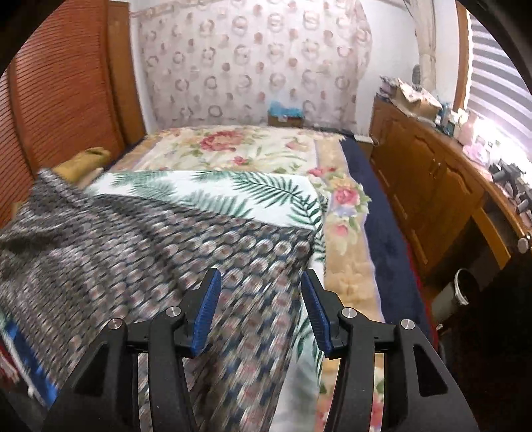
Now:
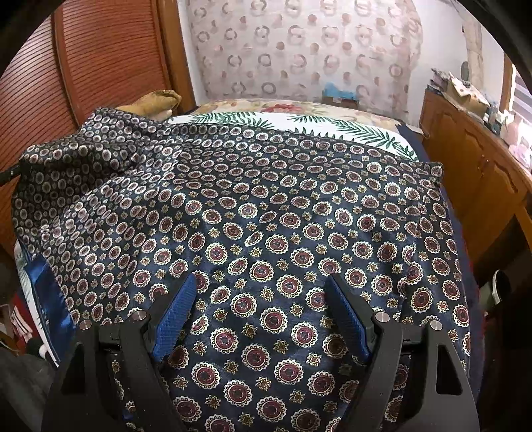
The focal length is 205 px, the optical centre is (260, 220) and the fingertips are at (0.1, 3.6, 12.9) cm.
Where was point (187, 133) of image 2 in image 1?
[103, 206]
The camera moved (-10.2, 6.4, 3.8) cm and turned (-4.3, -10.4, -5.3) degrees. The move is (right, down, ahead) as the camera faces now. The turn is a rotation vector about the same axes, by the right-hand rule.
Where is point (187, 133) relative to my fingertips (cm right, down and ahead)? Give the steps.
Same point in image 1: (103, 206)
Lens distortion: too large to triangulate
Depth ≈ 28.6 cm
Right of the camera ≈ -11.5 cm
Down from the camera ≈ -13.7 cm
Offset = (right, down, depth) - fingertips = (-11.5, -13.7, 28.6) - (0.1, 3.6, 12.9) = (-11.6, -17.3, 15.7) cm
Between the fingers? no
